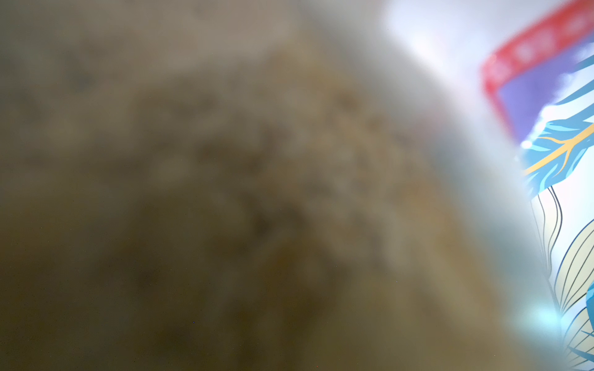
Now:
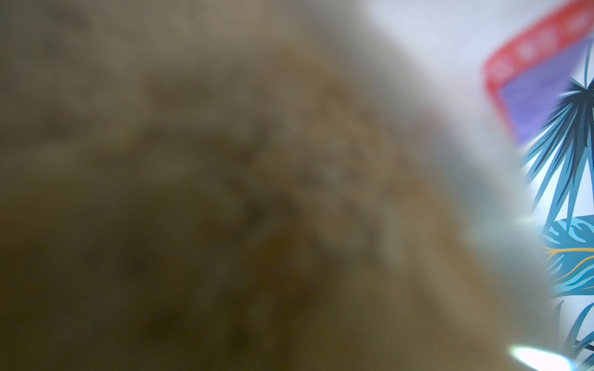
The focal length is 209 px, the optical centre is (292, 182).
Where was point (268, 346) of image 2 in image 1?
on the gripper
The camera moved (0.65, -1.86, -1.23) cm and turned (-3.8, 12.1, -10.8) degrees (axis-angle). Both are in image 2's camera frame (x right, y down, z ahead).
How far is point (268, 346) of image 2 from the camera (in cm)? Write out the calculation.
Same point in image 1: it moves with the camera, so can't triangulate
Depth ≈ 6.6 cm
